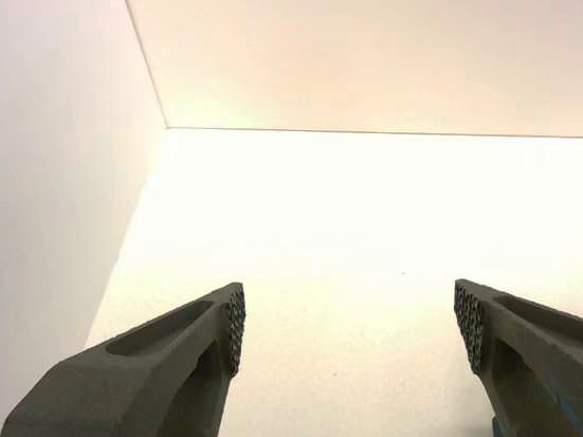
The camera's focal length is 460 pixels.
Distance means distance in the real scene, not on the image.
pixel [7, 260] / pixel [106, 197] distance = 15 cm
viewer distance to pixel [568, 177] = 58 cm
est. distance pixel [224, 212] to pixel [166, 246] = 8 cm
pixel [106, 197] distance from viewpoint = 54 cm
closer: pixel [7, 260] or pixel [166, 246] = pixel [7, 260]
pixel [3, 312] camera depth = 40 cm
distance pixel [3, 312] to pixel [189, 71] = 36 cm
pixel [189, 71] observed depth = 61 cm
